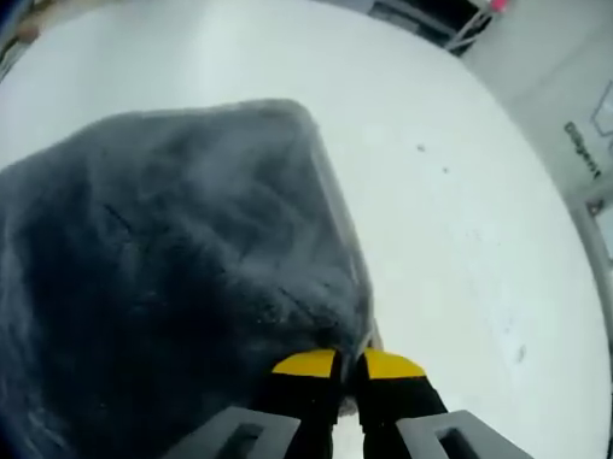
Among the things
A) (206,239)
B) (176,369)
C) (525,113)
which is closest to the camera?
(176,369)

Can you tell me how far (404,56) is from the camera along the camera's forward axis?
1.289 feet

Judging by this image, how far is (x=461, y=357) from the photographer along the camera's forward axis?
0.143 meters

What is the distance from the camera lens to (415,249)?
173mm

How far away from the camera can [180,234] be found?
0.387 ft

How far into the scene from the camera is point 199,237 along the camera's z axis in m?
0.120

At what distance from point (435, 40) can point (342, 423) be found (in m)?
2.780

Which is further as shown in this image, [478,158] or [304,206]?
[478,158]

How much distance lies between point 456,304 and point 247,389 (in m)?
0.156

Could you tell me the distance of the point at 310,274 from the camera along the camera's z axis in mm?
129

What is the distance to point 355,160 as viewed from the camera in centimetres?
19.4

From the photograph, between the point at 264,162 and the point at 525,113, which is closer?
the point at 264,162

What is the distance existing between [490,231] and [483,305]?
91 millimetres

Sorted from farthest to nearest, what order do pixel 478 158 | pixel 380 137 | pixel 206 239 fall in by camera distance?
pixel 478 158 > pixel 380 137 > pixel 206 239

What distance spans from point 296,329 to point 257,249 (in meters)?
0.043

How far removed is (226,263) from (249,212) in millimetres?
31

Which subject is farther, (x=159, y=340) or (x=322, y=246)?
(x=322, y=246)

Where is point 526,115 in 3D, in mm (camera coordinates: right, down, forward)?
(1910, -1059, 1468)

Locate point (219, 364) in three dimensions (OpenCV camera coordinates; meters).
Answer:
(-0.040, 0.059, 0.097)

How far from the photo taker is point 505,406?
13.0cm

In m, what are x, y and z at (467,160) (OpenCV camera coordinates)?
(0.200, -0.089, 0.268)

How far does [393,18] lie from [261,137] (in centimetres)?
227.4

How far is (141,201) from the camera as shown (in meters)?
0.118
